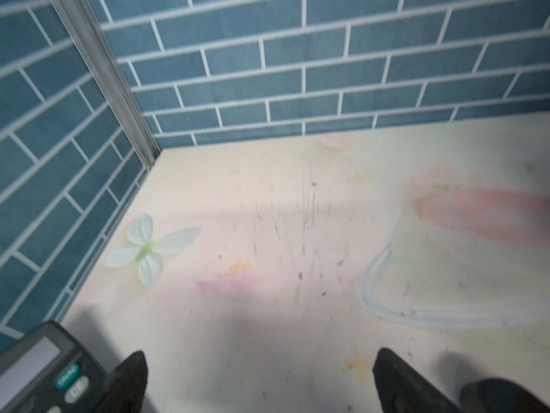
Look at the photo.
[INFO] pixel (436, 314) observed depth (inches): 7.7
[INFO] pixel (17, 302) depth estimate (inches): 9.2
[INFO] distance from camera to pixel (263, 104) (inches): 16.4
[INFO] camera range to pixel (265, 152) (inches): 15.2
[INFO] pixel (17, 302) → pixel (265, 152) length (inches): 14.1
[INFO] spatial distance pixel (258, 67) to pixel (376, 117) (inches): 8.5
